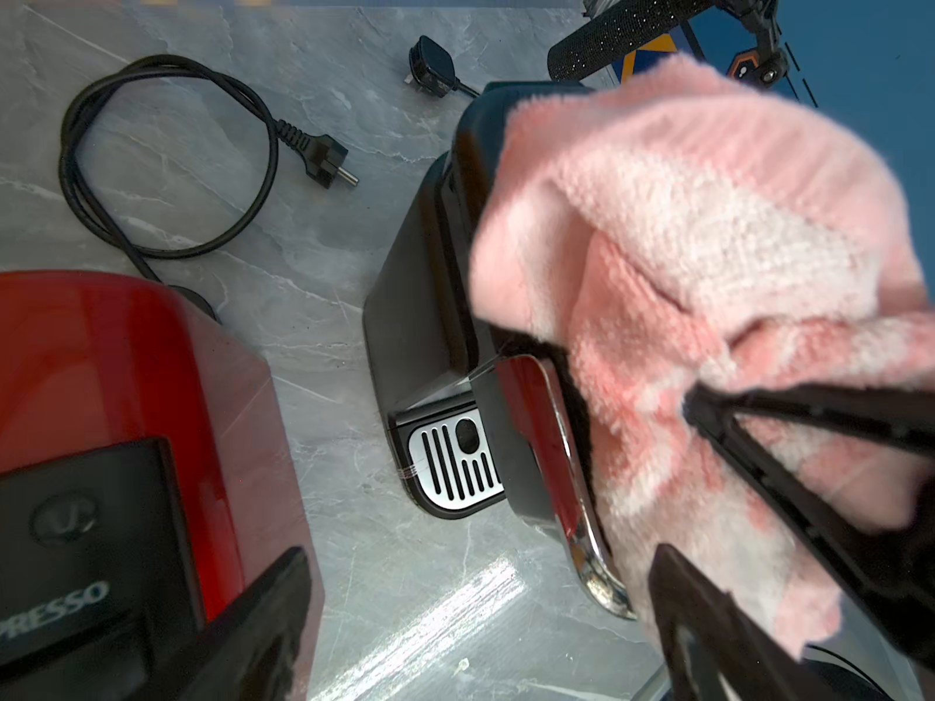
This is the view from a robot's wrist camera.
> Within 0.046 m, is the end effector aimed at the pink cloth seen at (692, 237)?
No
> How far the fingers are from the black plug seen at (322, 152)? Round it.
About 0.34 m
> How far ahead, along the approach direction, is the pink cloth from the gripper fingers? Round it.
About 0.03 m
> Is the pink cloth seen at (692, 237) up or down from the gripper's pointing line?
Up
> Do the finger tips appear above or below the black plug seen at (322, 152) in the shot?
Below
